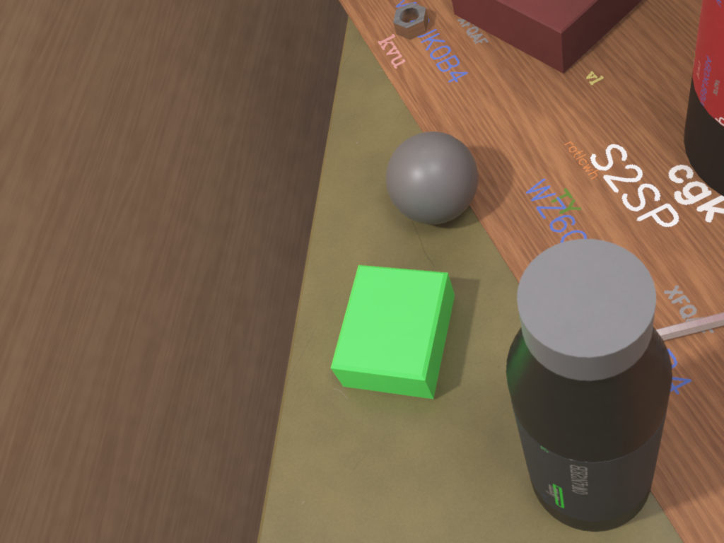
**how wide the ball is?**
Around 3.9cm across.

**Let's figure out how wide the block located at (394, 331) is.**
Just about 4.1cm.

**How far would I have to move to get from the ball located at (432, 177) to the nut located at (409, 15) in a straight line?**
I get 13.7cm.

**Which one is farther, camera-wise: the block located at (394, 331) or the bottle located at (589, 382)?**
Farther: the block

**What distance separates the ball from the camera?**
Looks like 33.2cm.

